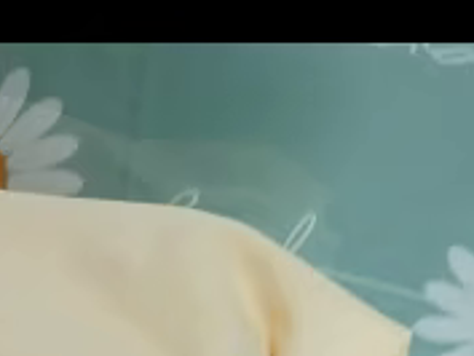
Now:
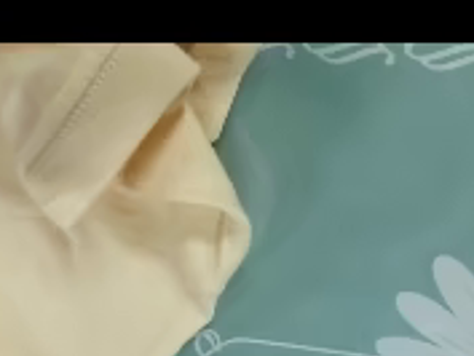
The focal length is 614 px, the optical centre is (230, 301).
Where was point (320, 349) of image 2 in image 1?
[378, 286]
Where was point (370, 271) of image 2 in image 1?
[431, 228]
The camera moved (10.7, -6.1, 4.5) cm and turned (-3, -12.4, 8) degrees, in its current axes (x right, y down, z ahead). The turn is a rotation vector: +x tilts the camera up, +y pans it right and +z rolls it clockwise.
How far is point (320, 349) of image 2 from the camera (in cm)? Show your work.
In image 1: (378, 286)
Lens distortion: small
With the camera's turn undone = (378, 286) rotated by (3, 12.4, -8) degrees = (523, 219)
Shift in x = 523 - 320 = 203 px
Pixels from centre = 523 - 230 = 293 px
Depth = (focal length * move right - pixels from centre * move ahead) / shift = (614 * 10.7 - 293 * 4.5) / 203 = (6569.8 - 1318.5) / 203 = 5251.3 / 203 = 25.9 cm
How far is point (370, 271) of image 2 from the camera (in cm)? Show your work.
In image 1: (431, 228)
Lens distortion: small
With the camera's turn undone = (431, 228) rotated by (3, 12.4, -8) degrees = (578, 146)
Shift in x = 578 - 370 = 208 px
Pixels from centre = 578 - 230 = 348 px
Depth = (focal length * move right - pixels from centre * move ahead) / shift = (614 * 10.7 - 348 * 4.5) / 208 = (6569.8 - 1566) / 208 = 5003.8 / 208 = 24.1 cm
